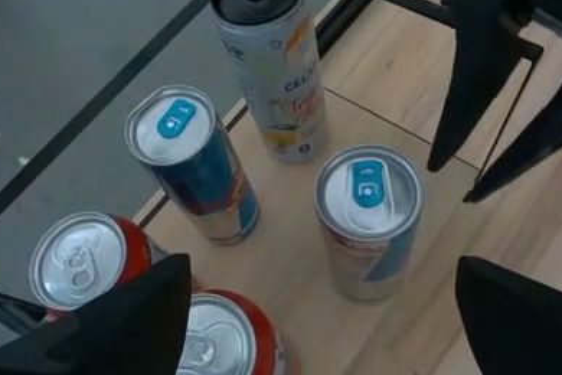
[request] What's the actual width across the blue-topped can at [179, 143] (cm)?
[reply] 4.9 cm
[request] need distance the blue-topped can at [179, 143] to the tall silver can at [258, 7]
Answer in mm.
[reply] 87 mm
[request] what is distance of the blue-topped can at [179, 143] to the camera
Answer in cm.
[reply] 25.2 cm
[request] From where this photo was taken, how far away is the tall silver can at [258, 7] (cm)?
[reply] 25.9 cm
